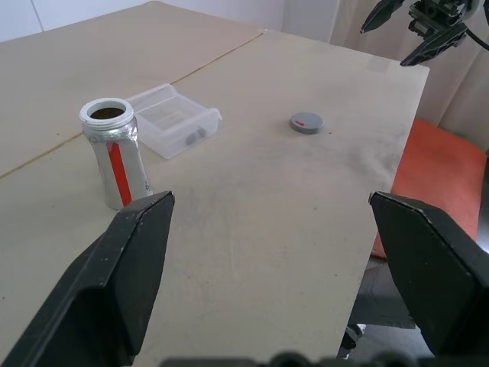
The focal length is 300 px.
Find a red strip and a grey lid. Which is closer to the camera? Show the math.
Red strip: pixel (112, 147), depth ≈ 25.4 cm
Grey lid: pixel (306, 122), depth ≈ 43.4 cm
Comparison: 25.4 < 43.4
Closer to the camera: red strip
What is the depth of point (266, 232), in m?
0.299
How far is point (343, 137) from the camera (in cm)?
42.8
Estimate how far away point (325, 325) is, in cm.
23.6
